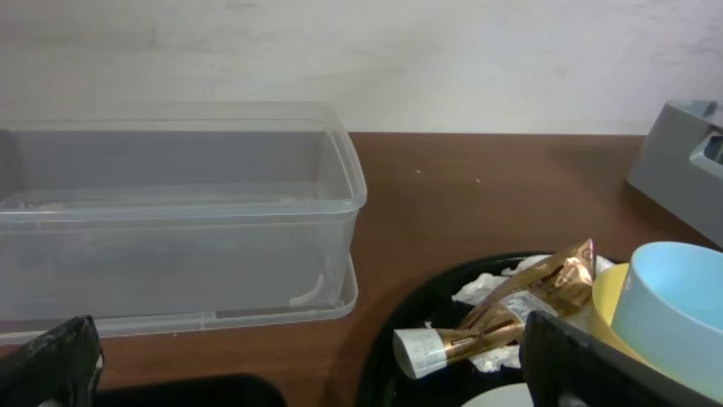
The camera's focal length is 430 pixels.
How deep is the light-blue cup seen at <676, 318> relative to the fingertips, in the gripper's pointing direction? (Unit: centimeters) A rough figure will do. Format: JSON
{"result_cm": 10}

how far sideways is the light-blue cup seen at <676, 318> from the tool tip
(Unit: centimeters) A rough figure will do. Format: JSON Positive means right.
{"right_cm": 19}

